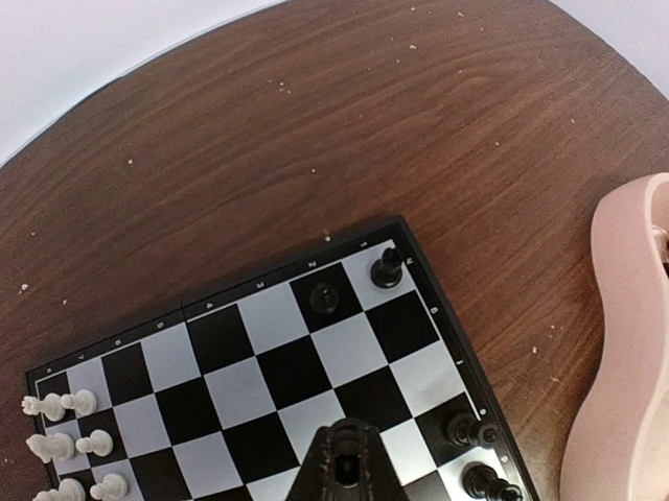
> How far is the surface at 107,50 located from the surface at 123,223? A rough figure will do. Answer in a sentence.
The estimated distance from the surface at 123,223 to the surface at 107,50 is 23 centimeters.
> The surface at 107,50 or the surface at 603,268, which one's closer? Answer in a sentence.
Between the surface at 603,268 and the surface at 107,50, the one more in the foreground is the surface at 603,268.
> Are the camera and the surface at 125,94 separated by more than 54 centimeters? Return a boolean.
false
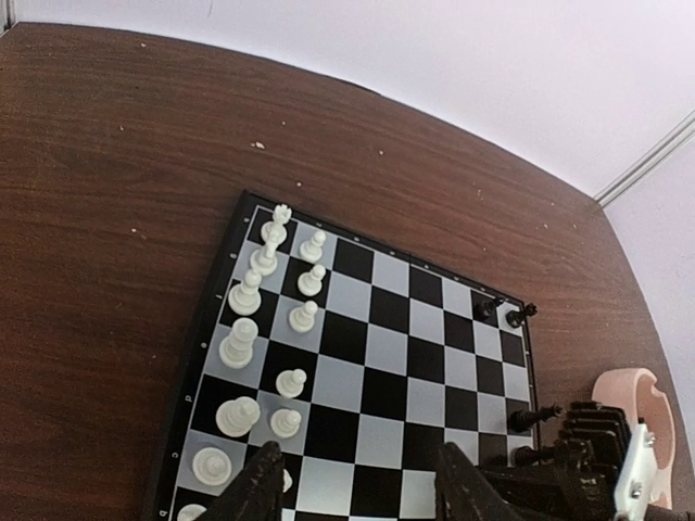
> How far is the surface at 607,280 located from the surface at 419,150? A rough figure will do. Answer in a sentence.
The estimated distance from the surface at 419,150 to the surface at 607,280 is 39 centimeters.
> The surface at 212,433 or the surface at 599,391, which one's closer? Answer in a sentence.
Between the surface at 599,391 and the surface at 212,433, the one more in the foreground is the surface at 212,433.
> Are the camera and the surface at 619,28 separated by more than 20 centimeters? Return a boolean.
true
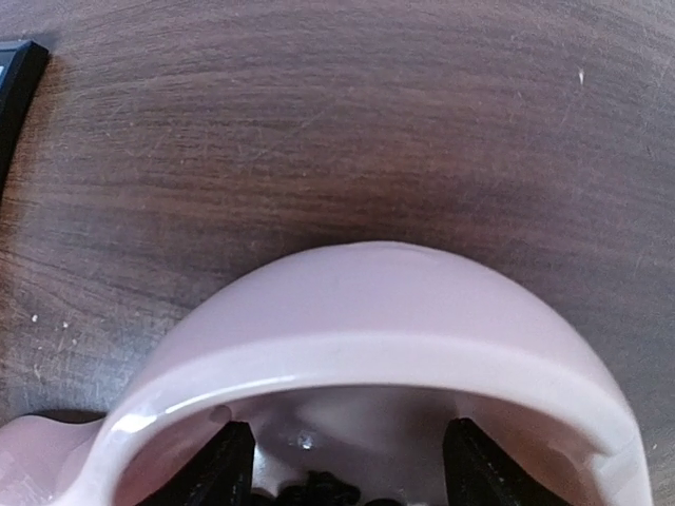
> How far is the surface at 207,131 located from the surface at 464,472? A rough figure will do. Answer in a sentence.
The estimated distance from the surface at 464,472 to the surface at 207,131 is 12 centimeters.
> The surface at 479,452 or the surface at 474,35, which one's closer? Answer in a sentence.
Between the surface at 474,35 and the surface at 479,452, the one more in the foreground is the surface at 479,452.
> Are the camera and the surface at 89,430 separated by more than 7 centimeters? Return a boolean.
true
